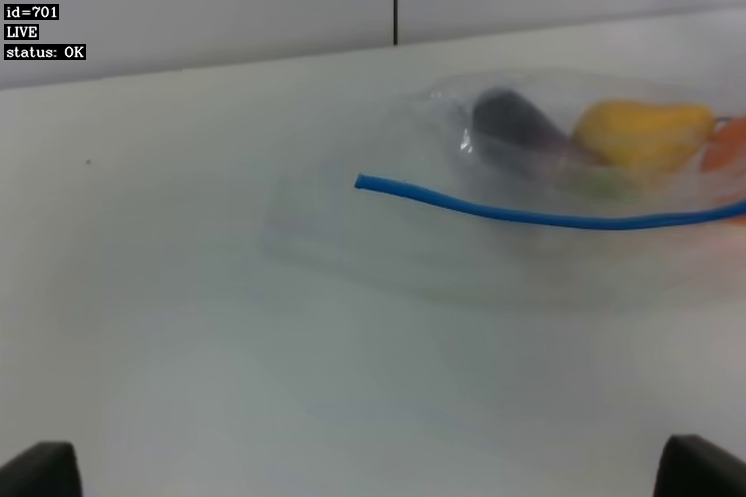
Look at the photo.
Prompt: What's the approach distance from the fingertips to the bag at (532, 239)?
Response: Estimated 11.5 in.

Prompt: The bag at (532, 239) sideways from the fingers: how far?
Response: 4.9 in to the right, more or less.

